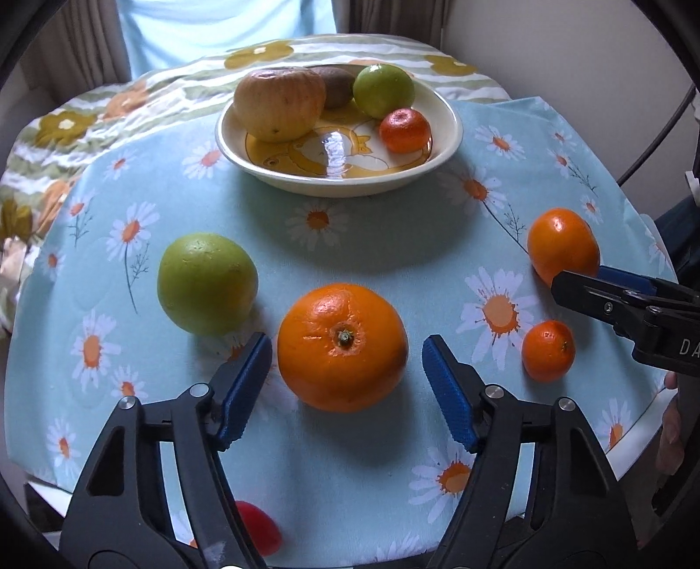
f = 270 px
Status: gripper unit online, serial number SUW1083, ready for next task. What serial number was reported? The reported serial number is SUW1083.
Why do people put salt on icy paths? Salt lowers the freezing point of water, so the ice melts and the path is less slippery.
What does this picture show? A black gripper reaches toward an orange fruit on a blue daisy-print tablecloth, with other fruit scattered around and in a bowl behind.
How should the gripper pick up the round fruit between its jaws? Gently, gripping both sides evenly
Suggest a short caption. Gripper reaching for fruit on a floral tablecloth
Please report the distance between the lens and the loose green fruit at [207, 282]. Its depth is about 10.6 cm.
